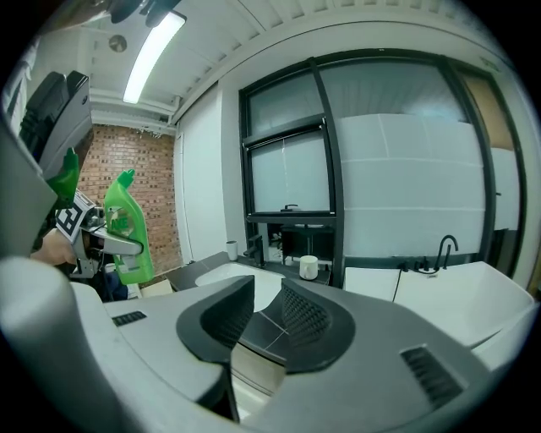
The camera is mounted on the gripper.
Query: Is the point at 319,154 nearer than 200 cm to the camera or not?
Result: Yes
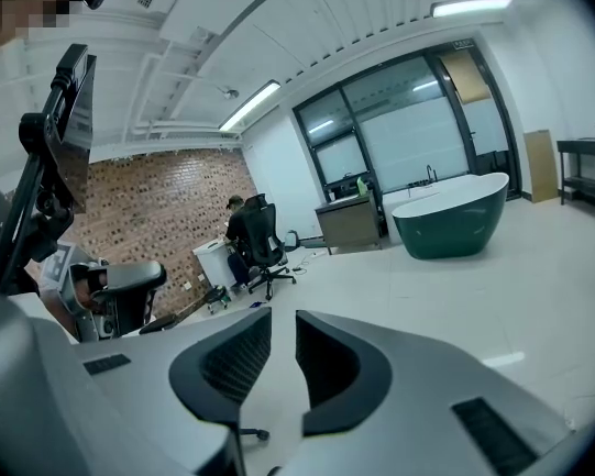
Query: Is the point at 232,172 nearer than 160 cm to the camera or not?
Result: No
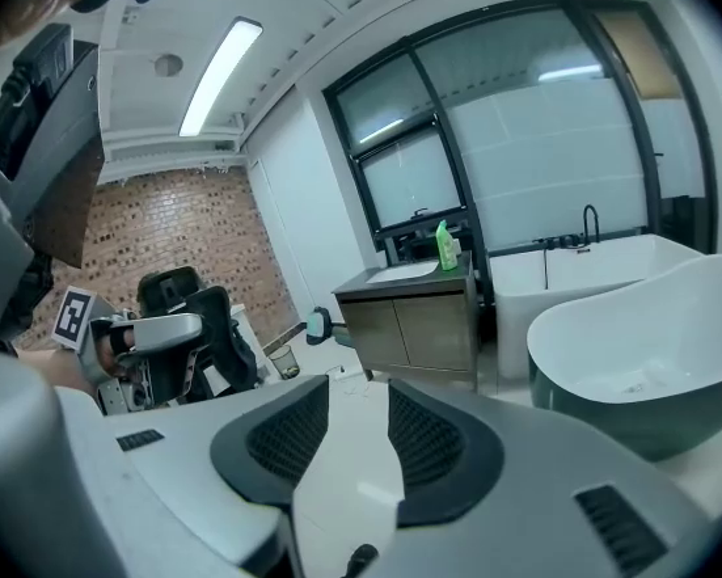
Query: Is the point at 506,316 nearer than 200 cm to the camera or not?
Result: Yes
